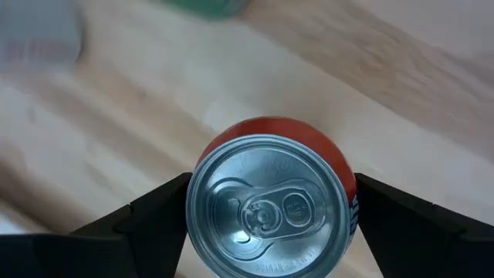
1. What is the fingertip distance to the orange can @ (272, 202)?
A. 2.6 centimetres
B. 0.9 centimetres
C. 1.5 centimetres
A
